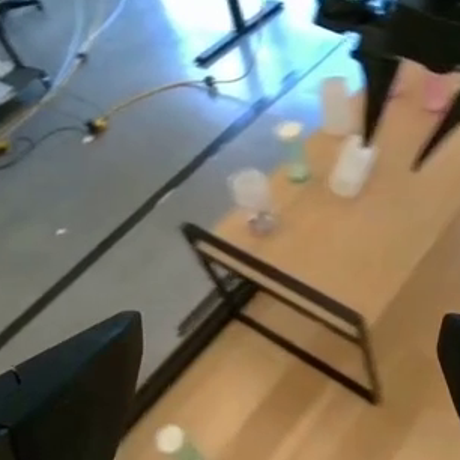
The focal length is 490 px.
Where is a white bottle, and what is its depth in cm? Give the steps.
Position in the image: (337, 108)
Edges: (335, 77), (337, 134)
Size in pixels = sqrt((337 - 335)^2 + (134 - 77)^2) = 57 px
Physical size: about 6.2 cm
Depth = focal length * physical size / size in pixels = 490 * 6.2 / 57 = 53.3 cm
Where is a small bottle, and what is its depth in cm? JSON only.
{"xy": [290, 130], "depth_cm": 48.0}
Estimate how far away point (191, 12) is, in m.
3.449
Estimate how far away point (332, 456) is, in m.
0.472
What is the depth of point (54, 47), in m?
3.611
